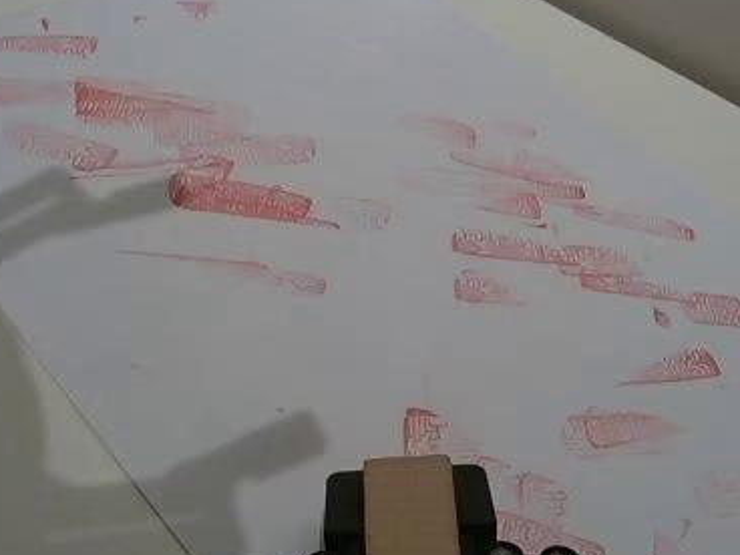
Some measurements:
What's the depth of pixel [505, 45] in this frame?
Around 27.7cm
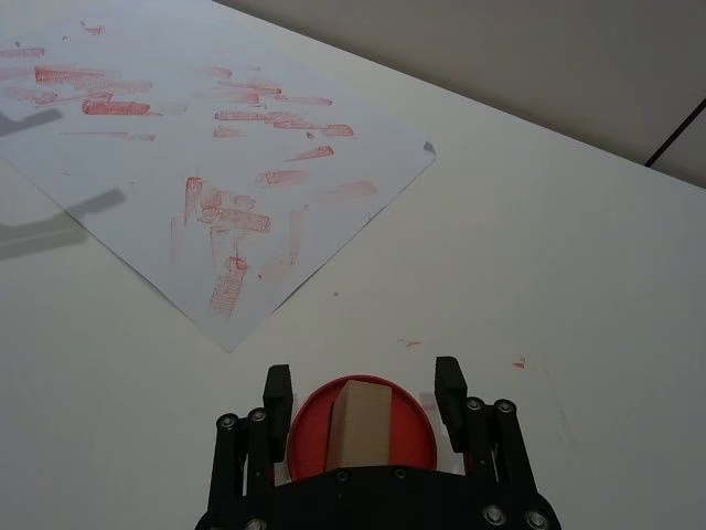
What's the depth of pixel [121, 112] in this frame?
Around 29.1cm
